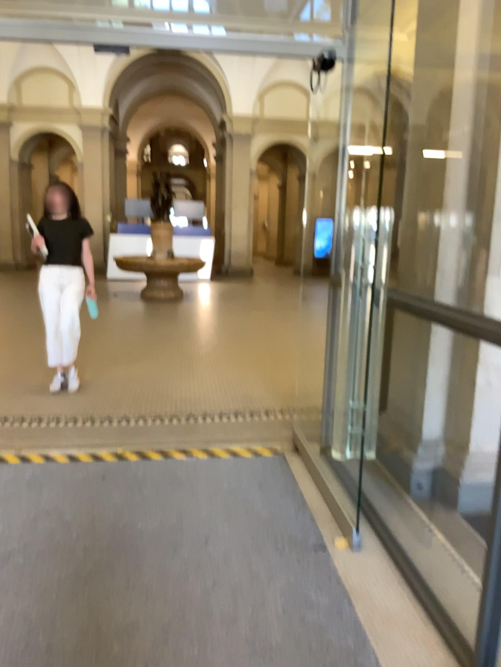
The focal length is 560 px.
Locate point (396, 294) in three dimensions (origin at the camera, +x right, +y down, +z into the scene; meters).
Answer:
(0.61, -0.16, 2.38)

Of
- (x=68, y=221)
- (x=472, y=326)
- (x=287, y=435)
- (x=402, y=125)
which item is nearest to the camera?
(x=472, y=326)

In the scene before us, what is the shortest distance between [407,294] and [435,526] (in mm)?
1229

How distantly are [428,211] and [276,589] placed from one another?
2089mm

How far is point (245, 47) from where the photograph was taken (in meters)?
3.19

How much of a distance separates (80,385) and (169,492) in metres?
2.13

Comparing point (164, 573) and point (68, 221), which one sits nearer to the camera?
point (164, 573)

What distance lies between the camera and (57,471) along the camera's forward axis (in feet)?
11.0

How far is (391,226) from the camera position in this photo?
10.0ft

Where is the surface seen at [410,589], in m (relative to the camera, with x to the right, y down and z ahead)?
(0.65, 1.06, 2.30)

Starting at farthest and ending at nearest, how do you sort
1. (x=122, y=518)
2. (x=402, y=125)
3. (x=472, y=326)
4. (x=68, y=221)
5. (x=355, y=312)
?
(x=68, y=221), (x=402, y=125), (x=122, y=518), (x=355, y=312), (x=472, y=326)

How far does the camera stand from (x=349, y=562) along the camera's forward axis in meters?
2.48

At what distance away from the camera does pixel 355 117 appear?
3.39 metres

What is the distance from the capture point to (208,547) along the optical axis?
256 cm

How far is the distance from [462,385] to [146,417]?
2357mm

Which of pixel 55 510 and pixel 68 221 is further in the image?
pixel 68 221

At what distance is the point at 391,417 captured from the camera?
3594 millimetres

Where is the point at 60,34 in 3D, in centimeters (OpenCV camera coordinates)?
(-105, -163, 308)

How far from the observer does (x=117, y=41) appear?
3121mm

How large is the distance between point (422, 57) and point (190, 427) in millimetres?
2800

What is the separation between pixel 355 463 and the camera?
3.06 metres

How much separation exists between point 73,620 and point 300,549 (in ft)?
3.32

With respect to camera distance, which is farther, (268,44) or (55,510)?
(268,44)
